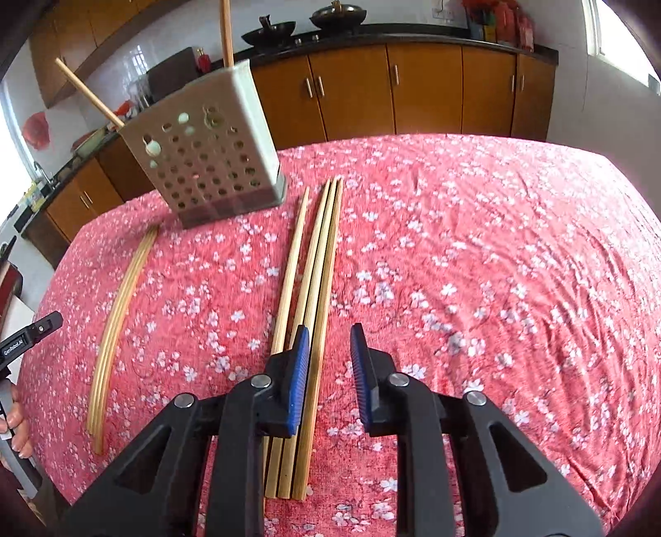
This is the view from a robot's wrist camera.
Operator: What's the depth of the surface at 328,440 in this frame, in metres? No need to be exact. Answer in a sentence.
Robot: The distance from the camera to the surface at 328,440 is 0.11 m.
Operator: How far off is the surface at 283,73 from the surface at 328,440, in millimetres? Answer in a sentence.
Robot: The segment joining the surface at 328,440 and the surface at 283,73 has a length of 1335 mm.
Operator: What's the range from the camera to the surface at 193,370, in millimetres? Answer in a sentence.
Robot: Seen from the camera, the surface at 193,370 lies at a depth of 148 mm.
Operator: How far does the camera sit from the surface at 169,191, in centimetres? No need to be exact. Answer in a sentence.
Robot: The distance between the lens and the surface at 169,191 is 22 cm.
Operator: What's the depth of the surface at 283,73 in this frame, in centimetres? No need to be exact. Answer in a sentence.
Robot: The surface at 283,73 has a depth from the camera of 94 cm.
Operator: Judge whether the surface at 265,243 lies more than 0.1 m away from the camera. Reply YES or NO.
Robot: YES
